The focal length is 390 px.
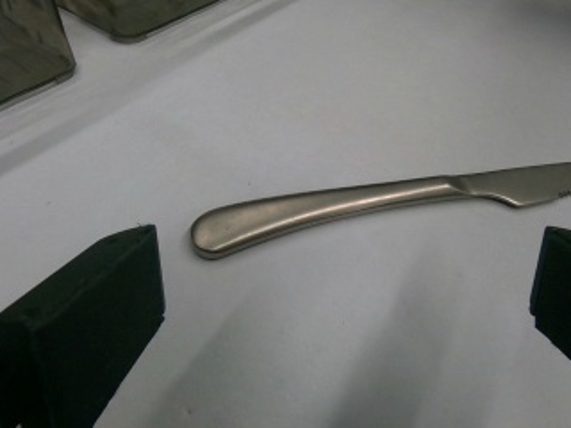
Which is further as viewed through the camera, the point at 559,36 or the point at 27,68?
the point at 559,36

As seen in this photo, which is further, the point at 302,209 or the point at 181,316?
the point at 302,209

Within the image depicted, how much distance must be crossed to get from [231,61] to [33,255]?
13.5cm

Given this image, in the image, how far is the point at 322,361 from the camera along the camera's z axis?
120 mm

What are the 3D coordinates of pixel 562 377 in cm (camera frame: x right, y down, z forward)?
(9.4, 5.5, 12.4)

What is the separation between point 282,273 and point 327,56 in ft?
0.479

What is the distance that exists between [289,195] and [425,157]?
73 mm

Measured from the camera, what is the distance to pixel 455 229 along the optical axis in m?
0.157

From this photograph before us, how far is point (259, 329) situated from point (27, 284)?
0.073 meters

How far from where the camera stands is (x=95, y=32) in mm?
210

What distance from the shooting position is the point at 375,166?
0.174 m

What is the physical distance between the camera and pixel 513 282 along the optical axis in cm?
14.5

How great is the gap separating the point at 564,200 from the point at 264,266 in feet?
0.484

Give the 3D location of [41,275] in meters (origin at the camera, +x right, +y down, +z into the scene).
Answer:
(-0.077, 0.020, 0.128)

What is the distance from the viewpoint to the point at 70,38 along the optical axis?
0.205 metres

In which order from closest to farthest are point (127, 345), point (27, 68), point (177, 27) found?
point (127, 345) → point (27, 68) → point (177, 27)

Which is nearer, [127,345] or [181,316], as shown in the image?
[127,345]

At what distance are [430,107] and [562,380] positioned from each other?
143 mm

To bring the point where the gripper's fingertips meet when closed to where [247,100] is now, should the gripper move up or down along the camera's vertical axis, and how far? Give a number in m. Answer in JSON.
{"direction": "up", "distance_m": 0.063}

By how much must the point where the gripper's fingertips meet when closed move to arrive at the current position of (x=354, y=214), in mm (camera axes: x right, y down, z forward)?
(10, -7, 41)

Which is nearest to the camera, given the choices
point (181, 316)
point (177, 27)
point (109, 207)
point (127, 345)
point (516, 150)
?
point (127, 345)

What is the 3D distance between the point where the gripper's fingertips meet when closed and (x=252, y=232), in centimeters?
4.1

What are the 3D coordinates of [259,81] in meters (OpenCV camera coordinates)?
(-0.013, -0.069, 0.203)

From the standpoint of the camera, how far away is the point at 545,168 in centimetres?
18.4

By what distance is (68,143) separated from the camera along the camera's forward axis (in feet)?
0.533

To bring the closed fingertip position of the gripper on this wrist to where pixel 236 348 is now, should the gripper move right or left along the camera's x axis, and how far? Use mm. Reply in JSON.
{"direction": "left", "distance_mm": 32}

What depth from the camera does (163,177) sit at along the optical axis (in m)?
0.157
